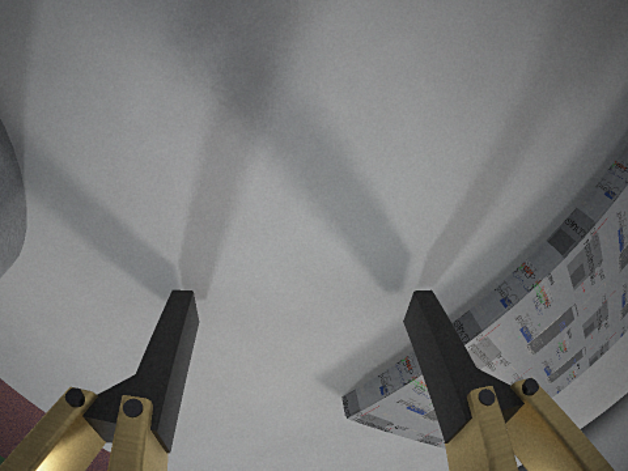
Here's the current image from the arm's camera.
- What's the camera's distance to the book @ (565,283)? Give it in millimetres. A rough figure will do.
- 104mm
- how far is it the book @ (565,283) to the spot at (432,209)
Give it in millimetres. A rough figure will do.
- 72mm
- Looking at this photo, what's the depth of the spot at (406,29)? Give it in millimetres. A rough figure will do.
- 66mm
